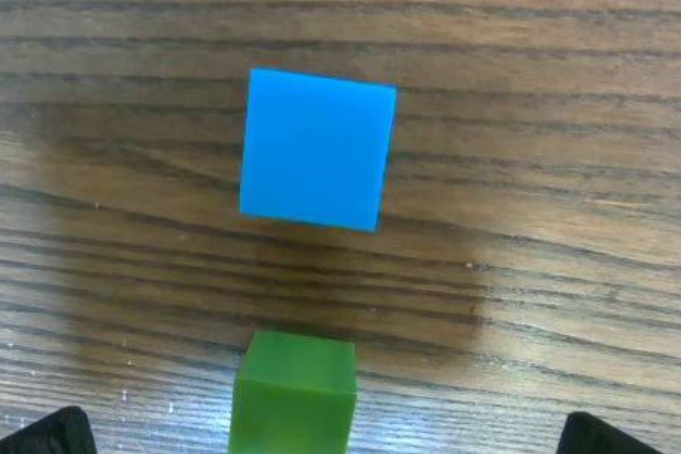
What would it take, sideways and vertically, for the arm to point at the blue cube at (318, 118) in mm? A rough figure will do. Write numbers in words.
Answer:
two millimetres to the left / fifty-seven millimetres up
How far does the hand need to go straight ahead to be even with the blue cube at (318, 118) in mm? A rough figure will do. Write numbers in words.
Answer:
fourteen millimetres
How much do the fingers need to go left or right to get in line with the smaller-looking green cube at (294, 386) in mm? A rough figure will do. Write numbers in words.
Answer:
seven millimetres to the left
